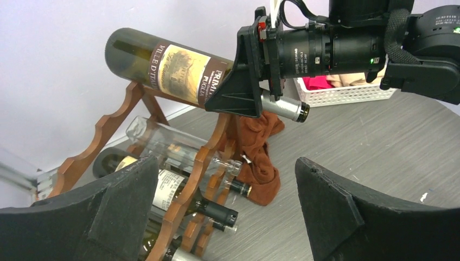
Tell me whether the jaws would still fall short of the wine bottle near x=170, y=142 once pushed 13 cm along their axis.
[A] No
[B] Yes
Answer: [B]
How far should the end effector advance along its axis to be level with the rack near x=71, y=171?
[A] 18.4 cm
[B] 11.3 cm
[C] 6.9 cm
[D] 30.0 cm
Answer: [B]
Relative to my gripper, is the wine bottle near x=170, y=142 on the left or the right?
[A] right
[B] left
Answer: [B]
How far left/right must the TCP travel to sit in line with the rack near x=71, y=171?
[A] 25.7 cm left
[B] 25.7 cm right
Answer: [A]
